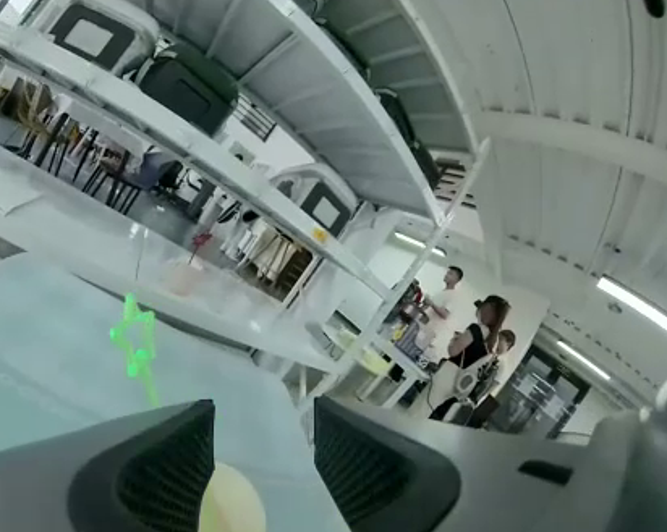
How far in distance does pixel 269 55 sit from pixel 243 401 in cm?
100.9

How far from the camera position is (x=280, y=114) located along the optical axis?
1.058 m

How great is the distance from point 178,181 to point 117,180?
3.949 meters

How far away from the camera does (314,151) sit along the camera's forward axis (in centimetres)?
127.3

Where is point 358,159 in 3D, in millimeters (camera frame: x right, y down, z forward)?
(129, -492, 1115)

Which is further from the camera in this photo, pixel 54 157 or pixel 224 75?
pixel 54 157

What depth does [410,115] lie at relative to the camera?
125.1cm

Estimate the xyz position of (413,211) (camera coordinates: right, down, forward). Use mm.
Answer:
(417, -281, 1278)

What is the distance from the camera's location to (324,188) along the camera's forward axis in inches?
36.19

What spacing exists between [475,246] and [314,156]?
12.032 feet

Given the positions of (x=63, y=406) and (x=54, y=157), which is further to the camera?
(x=54, y=157)

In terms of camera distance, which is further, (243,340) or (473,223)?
(473,223)

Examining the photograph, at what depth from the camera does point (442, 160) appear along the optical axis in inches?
174.02

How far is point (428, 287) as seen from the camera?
4.822 meters

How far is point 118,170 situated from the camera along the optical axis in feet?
4.111

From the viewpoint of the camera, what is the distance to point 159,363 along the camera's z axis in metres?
0.311

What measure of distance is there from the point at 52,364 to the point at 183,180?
566.9 cm
